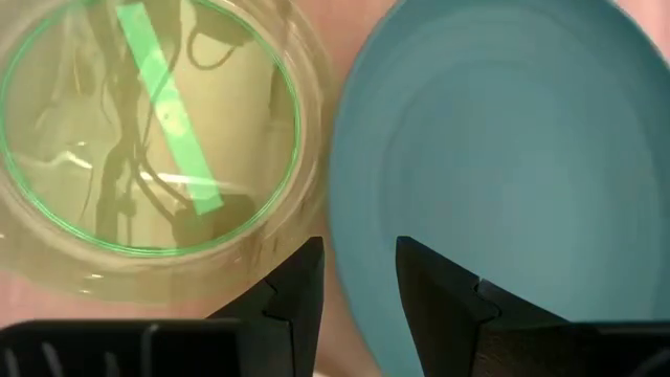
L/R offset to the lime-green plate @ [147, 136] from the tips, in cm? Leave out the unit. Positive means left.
9.0
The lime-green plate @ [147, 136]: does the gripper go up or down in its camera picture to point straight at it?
up
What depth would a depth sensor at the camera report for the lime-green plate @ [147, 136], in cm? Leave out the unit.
14.3
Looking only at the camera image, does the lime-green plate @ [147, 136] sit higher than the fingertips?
yes
